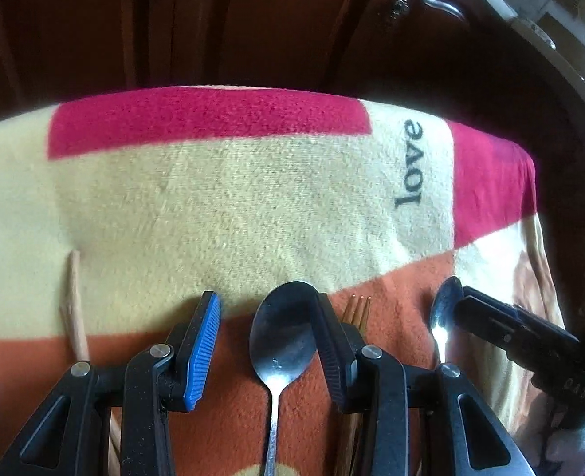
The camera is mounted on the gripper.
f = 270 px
<question>Which sits further from the lens, pixel [442, 274] or pixel [174, 181]?</question>
<answer>pixel [442, 274]</answer>
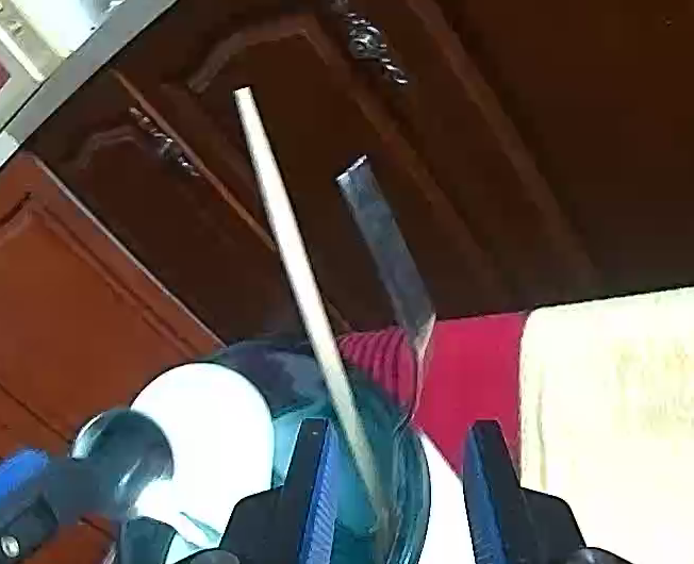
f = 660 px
<question>Which sits further from the lens, pixel [516, 193] or pixel [362, 311]?</question>
<answer>pixel [362, 311]</answer>
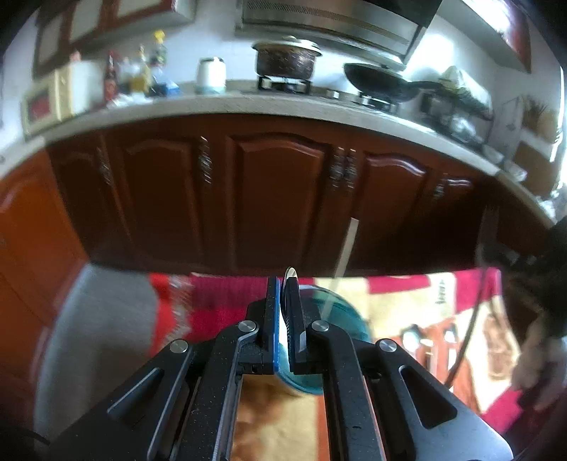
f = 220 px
<question>Which sits further from the lens, pixel [438, 86] or pixel [463, 222]?</question>
<answer>pixel [463, 222]</answer>
